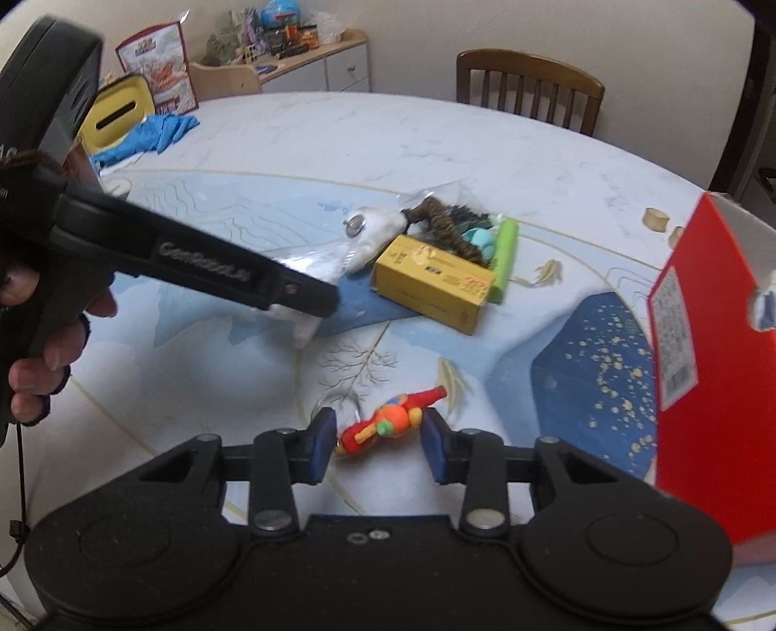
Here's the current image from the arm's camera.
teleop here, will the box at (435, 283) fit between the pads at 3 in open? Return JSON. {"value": true}
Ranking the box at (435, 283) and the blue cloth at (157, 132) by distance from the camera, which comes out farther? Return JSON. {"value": "blue cloth"}
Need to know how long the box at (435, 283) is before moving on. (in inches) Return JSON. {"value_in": 2.8}
